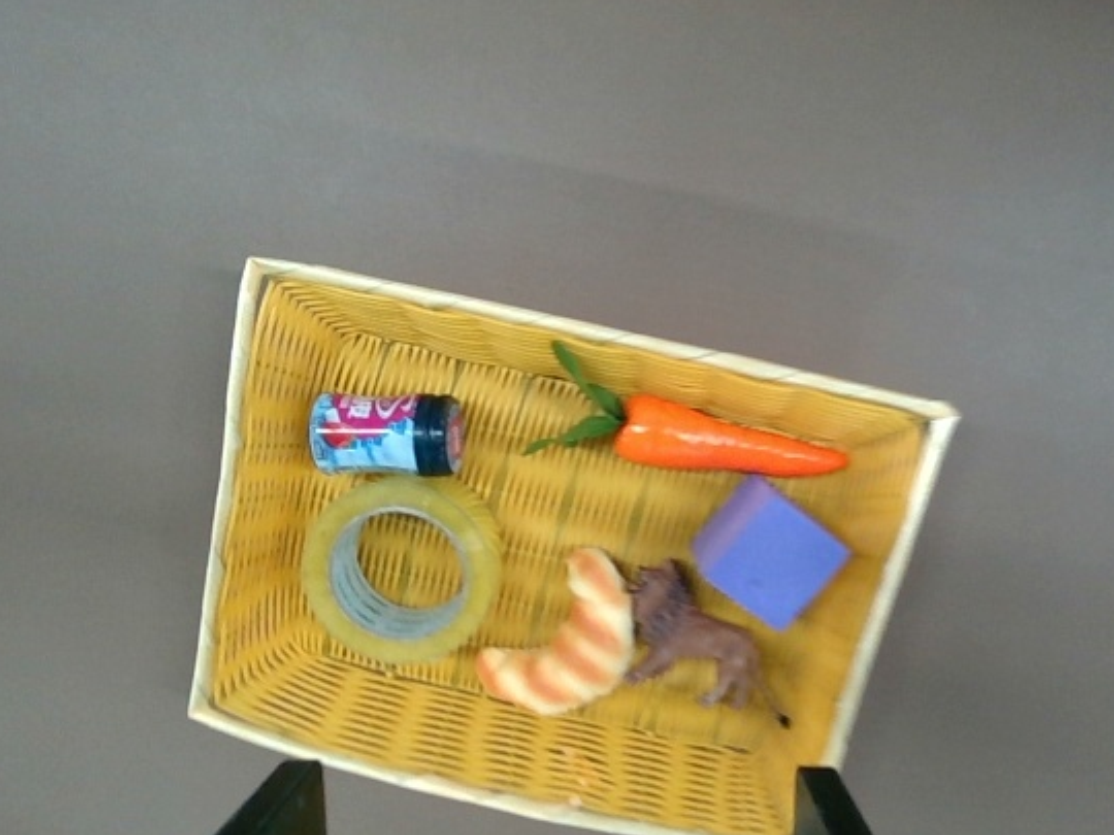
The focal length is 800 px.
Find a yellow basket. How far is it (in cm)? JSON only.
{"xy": [648, 763], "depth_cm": 51.8}
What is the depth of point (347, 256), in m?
0.480
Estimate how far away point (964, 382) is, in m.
0.493
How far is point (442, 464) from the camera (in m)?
0.462
